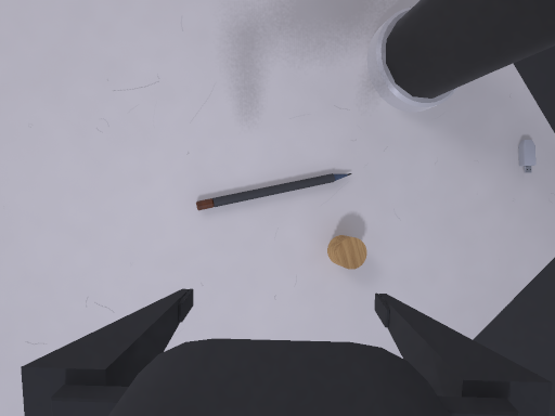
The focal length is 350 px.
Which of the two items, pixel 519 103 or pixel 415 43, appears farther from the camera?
pixel 519 103

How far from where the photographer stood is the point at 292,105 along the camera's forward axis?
0.309 meters

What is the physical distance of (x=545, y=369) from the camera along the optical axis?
4.687ft

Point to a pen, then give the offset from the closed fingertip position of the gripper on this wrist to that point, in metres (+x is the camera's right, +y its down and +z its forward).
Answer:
(268, 191), offset (-0.011, -0.058, 0.128)

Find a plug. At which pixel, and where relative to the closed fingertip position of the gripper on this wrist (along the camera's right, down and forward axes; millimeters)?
[527, 155], offset (249, -96, 187)

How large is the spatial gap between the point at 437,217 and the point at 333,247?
0.380ft

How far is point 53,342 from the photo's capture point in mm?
269

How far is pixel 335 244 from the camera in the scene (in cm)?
30.4

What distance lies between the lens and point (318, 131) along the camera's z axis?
315 mm

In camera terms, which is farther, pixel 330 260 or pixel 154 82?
pixel 330 260

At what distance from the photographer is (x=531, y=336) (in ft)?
4.632

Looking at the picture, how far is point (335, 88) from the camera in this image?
0.318 metres

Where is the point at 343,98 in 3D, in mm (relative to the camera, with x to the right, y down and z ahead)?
(59, -99, 320)

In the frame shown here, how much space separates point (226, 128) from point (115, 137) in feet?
0.285

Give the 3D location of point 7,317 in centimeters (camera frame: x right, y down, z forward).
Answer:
(-20.0, 8.1, 26.2)

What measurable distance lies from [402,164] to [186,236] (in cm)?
20.8

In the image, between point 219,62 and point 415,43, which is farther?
point 219,62

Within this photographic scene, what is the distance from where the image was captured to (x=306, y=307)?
0.313m

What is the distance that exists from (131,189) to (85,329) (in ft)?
0.375

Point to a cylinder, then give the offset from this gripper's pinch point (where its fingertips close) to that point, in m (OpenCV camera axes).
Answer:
(347,251), offset (0.056, -0.007, 0.129)
